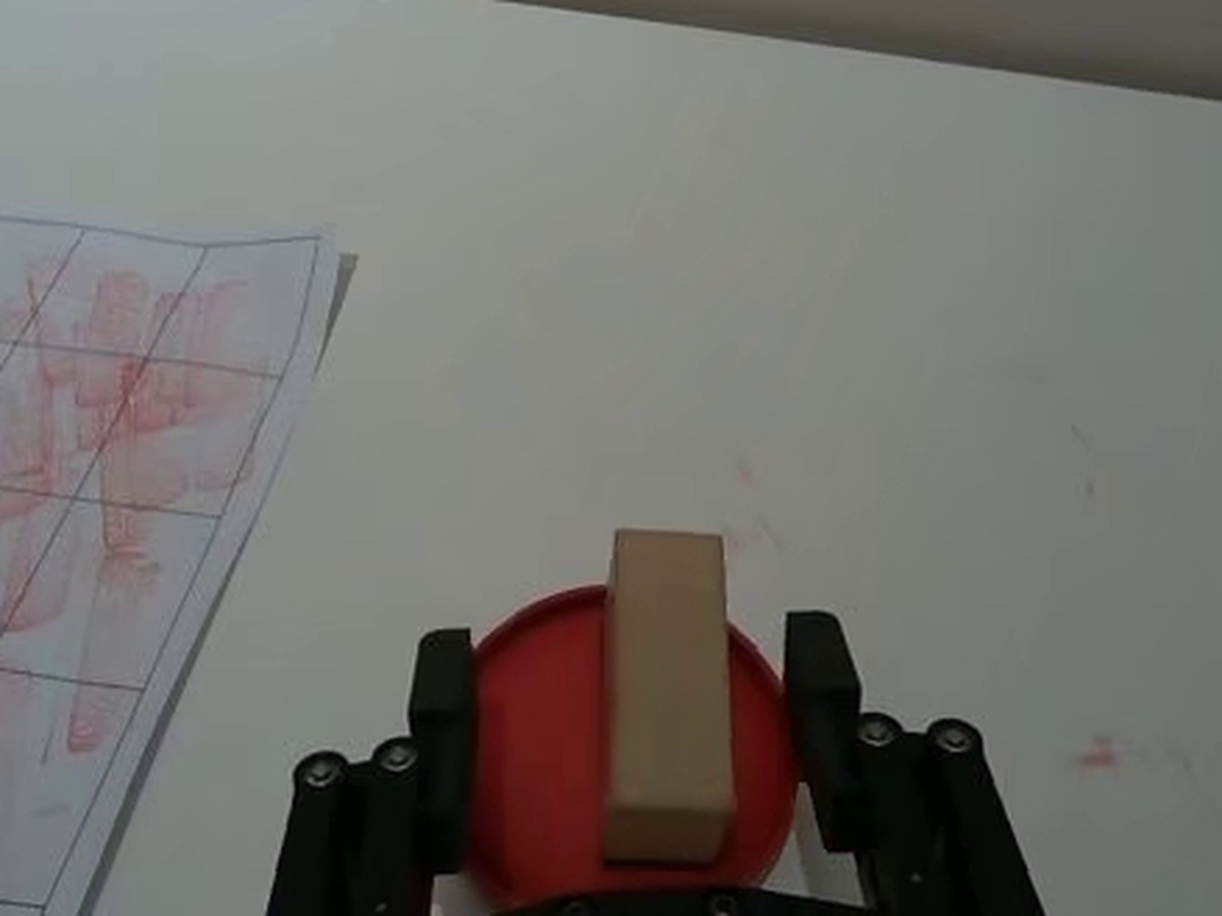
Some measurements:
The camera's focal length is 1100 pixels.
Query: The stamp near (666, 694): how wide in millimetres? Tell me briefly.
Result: Maybe 17 mm.
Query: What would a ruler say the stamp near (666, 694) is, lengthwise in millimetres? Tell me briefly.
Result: It's 47 mm long.
